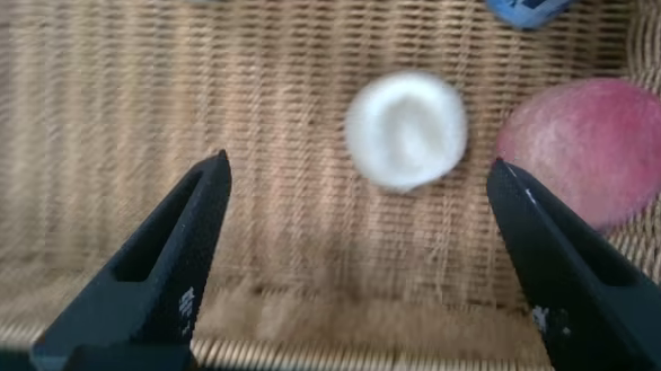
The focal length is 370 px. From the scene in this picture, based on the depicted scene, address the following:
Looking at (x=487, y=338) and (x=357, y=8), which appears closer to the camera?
(x=487, y=338)

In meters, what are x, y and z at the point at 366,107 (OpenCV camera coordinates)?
(0.017, -0.037, 0.173)

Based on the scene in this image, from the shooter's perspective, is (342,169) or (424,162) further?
(342,169)

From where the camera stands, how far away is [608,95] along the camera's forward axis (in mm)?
146

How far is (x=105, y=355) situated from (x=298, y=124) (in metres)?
0.159

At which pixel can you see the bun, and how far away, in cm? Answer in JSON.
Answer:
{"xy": [407, 129], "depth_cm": 17.1}

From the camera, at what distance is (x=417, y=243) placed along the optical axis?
211 mm

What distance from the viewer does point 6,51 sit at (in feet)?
0.659

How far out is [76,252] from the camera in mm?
207

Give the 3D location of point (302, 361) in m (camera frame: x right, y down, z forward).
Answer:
(-0.011, 0.070, 0.145)

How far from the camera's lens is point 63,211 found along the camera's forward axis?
0.206 metres

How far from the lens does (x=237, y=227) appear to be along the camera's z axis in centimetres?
20.9

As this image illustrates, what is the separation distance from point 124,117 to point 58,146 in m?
0.041

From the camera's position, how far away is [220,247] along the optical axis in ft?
0.686

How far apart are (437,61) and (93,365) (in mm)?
202

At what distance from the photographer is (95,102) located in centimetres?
20.4

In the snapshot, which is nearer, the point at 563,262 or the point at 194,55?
the point at 563,262

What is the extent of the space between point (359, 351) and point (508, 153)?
0.372 ft
